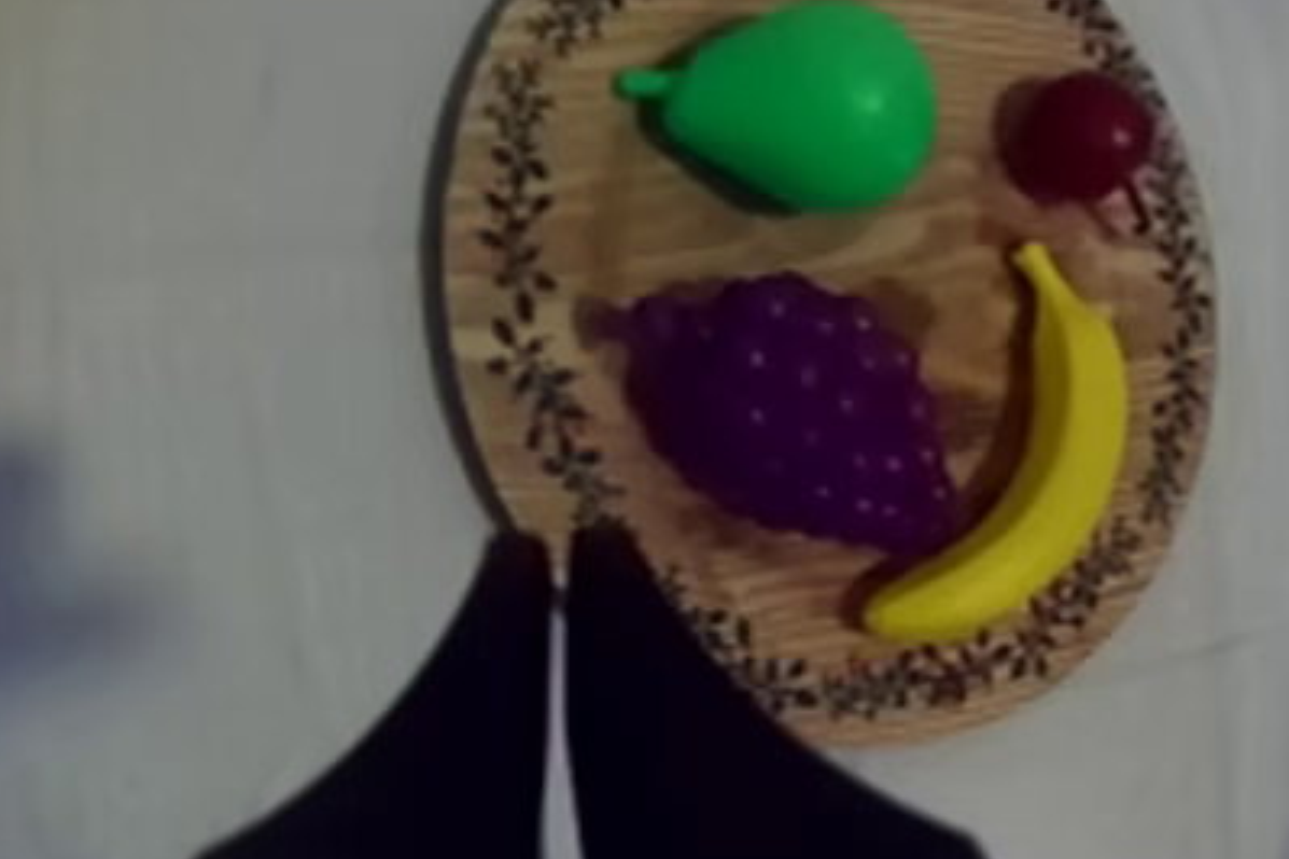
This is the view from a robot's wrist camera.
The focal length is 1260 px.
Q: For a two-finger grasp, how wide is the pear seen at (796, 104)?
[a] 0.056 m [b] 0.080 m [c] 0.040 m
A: [b]
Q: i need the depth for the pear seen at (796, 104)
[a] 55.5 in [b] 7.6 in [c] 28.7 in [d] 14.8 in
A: [d]
